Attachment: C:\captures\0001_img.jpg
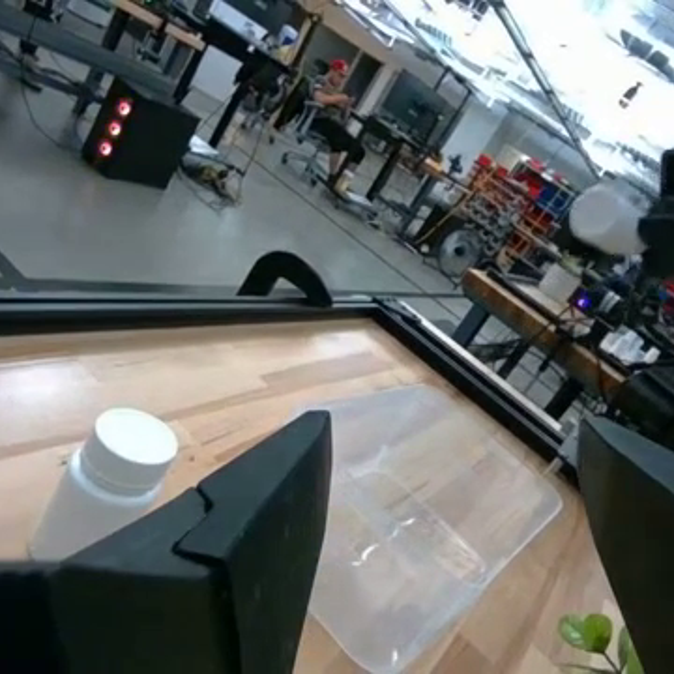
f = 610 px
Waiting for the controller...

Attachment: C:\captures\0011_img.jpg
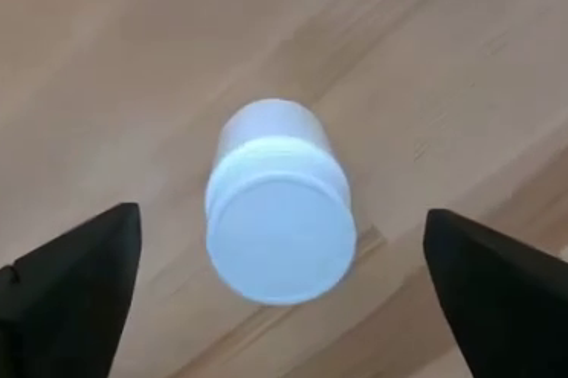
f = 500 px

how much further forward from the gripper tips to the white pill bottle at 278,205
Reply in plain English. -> Depth-wise, along the approach, the white pill bottle at 278,205 lies in front of the fingers by 7 millimeters.
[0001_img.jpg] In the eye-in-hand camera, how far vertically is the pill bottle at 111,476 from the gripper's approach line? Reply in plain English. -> In the gripper frame, the vertical correction needed to align with the pill bottle at 111,476 is 81 millimeters down.
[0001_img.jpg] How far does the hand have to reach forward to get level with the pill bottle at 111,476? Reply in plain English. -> The pill bottle at 111,476 lies ahead of the gripper tips, along the gripper axis, by 118 millimeters.
